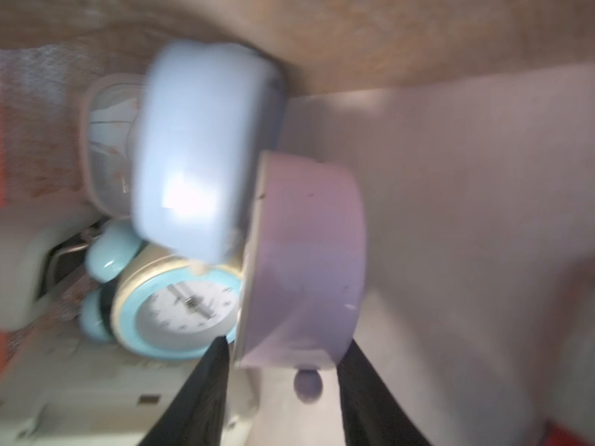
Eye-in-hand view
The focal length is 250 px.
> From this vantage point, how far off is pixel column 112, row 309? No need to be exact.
0.13 m
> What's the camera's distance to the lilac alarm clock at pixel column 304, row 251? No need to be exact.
0.07 m
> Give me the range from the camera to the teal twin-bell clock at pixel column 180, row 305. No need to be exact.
0.14 m
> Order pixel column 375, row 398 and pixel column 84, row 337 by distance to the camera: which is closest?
pixel column 375, row 398
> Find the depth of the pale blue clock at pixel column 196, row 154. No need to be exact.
0.08 m
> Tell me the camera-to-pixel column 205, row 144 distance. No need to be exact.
0.08 m
